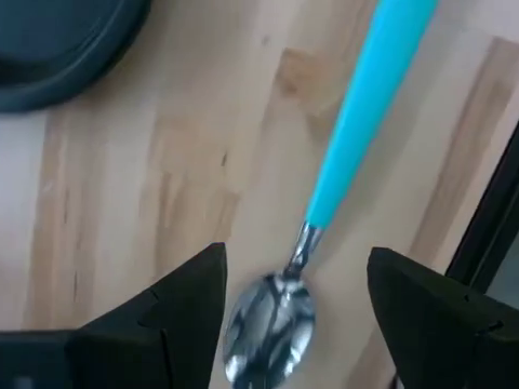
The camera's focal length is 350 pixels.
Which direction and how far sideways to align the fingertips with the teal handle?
It's 34 mm to the right.

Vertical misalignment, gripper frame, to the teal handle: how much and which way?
Moving 68 mm up aligns it.

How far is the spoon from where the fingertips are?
64 mm in a straight line.

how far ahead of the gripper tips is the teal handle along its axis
Still 36 mm.

